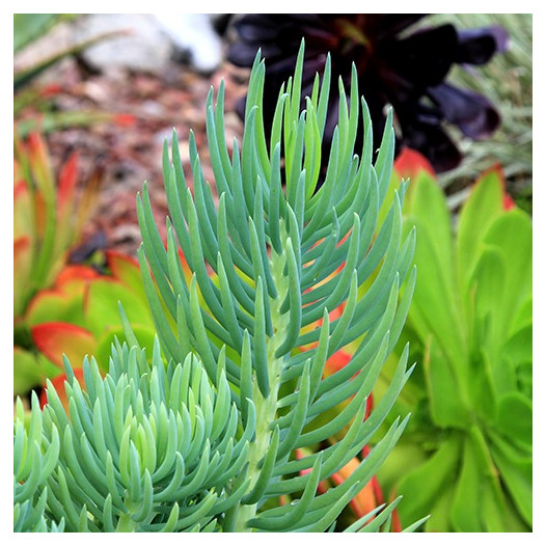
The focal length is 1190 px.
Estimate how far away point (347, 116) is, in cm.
60.3
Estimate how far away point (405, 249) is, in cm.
60.4
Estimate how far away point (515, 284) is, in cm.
83.4
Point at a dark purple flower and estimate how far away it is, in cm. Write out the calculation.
Pixel: (379, 72)
Endpoints: (236, 30), (495, 109)
Span in pixels = √((495 − 236)² + (109 − 30)²) = 271 px
Actual span ≈ 20.0 cm
Depth = focal length × actual span ÷ span in pixels = 1190 × 20.0 ÷ 271 = 87.8 cm
